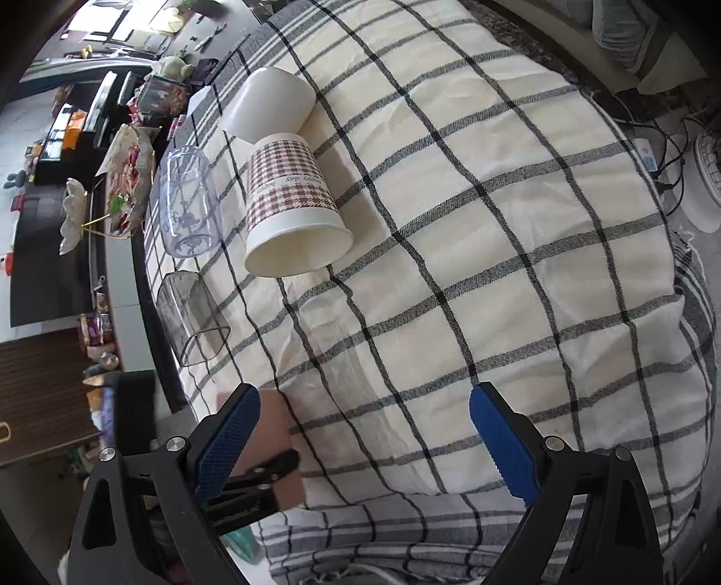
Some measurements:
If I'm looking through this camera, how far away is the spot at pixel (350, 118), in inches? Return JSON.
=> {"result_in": 7.3}
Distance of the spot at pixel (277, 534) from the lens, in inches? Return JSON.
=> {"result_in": 11.2}
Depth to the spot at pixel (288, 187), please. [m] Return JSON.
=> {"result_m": 0.154}
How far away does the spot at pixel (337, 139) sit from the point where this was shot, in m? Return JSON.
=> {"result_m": 0.193}
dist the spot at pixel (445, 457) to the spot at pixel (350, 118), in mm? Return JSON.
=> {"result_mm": 278}
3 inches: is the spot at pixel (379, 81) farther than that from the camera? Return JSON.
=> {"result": true}
